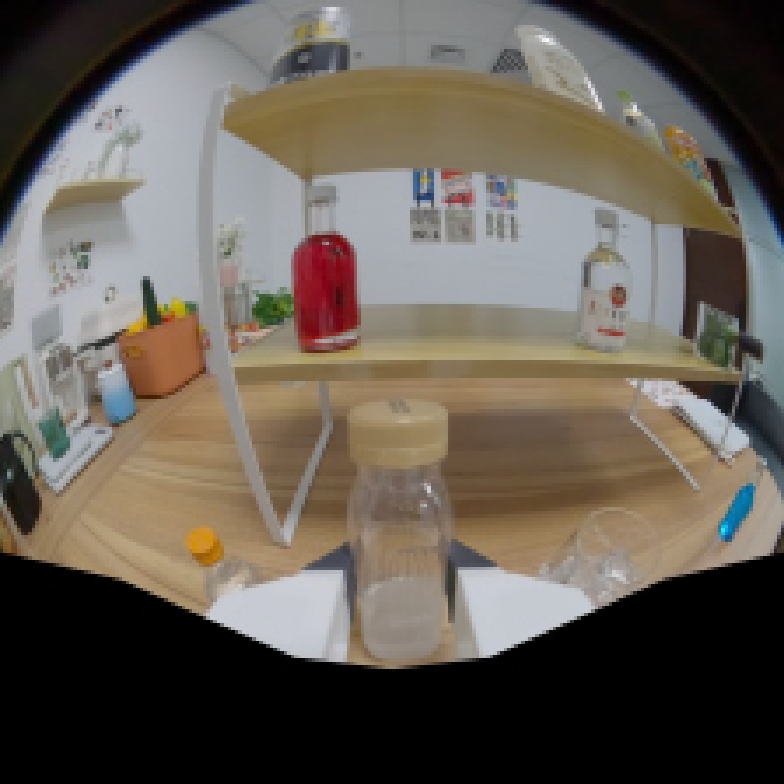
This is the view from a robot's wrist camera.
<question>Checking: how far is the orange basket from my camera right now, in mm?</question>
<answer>490 millimeters</answer>
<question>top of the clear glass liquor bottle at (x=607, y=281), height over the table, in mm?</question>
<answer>247 millimeters</answer>
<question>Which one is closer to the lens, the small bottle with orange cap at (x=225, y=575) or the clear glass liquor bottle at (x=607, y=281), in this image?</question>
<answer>the small bottle with orange cap</answer>
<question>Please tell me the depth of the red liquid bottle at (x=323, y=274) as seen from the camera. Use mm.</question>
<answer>152 millimeters</answer>
